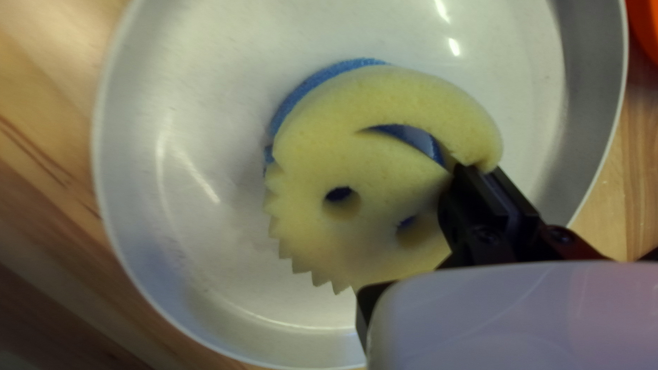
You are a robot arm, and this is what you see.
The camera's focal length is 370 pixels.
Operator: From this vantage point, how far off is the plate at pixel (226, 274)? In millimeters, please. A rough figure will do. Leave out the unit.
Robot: 186
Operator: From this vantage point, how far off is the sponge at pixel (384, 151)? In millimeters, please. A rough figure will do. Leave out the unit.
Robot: 138
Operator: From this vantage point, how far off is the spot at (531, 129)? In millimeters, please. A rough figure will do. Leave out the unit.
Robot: 208
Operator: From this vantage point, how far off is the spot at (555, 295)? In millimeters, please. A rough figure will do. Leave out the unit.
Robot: 72
